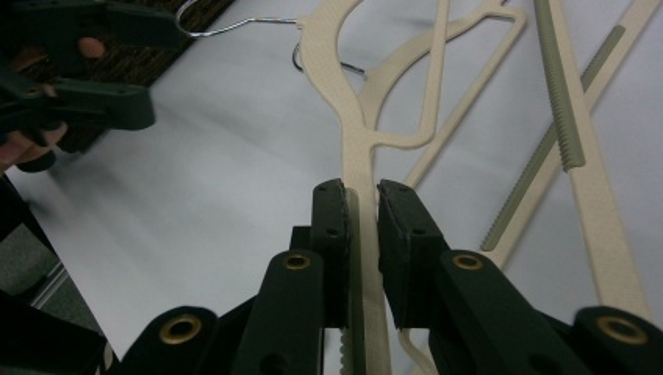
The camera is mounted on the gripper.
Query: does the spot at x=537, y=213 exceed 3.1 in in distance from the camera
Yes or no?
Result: Yes.
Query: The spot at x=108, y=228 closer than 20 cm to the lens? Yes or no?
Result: No.
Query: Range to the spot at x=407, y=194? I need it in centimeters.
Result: 9.5 cm.
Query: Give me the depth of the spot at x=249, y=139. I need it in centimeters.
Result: 24.8 cm.
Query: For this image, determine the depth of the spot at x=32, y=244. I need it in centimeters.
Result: 132.0 cm.
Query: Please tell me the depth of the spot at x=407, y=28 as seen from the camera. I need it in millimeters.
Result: 244 mm.
